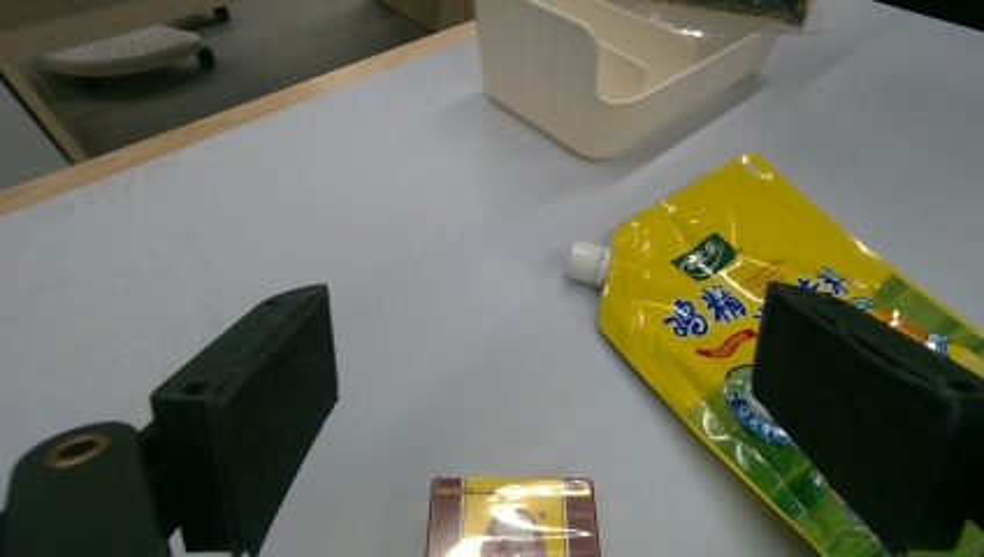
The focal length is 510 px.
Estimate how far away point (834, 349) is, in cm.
7.4
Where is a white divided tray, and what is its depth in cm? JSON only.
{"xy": [620, 66], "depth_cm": 31.0}
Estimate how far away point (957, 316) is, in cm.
23.4
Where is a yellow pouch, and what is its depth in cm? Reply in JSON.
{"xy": [736, 235], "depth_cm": 27.2}
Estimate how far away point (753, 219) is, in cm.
27.6
